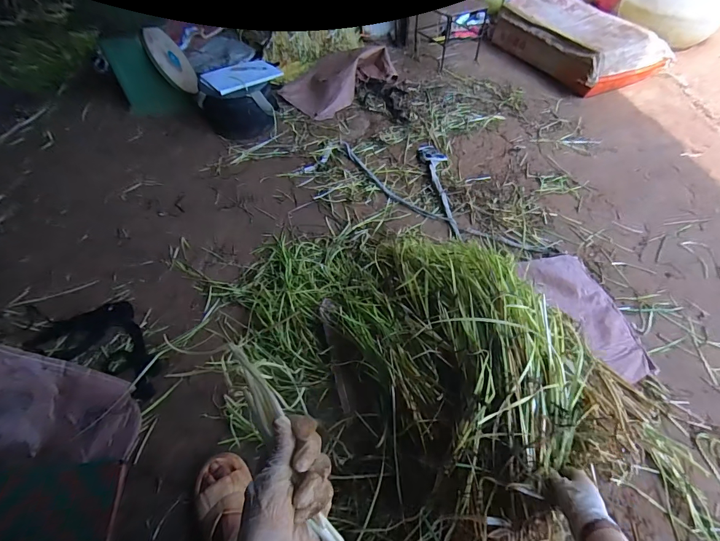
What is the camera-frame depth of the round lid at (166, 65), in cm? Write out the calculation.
Edges: (142, 29), (197, 93)
Physical span across the line of sight ≈ 34.0 cm
Span in pixels = √((197 − 142)² + (93 − 29)²) = 84 px
Focal length ≈ 370 px
Depth = focal length × physical span / span in pixels = 370 × 34.0 / 84 = 149.8 cm
